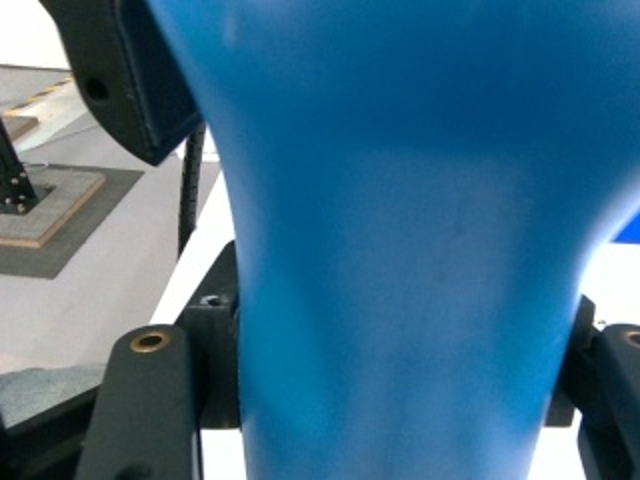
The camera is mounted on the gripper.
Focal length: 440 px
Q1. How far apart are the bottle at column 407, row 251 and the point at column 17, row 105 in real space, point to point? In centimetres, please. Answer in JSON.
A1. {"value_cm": 290.1}

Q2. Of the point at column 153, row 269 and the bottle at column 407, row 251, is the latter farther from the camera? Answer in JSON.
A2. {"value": false}

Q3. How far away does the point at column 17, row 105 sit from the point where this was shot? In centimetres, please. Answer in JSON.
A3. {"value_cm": 234.4}

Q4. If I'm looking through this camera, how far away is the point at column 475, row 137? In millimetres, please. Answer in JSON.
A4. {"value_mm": 42}

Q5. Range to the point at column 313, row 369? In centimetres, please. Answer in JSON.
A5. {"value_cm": 6.3}

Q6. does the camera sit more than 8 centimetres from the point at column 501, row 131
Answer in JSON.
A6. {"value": false}

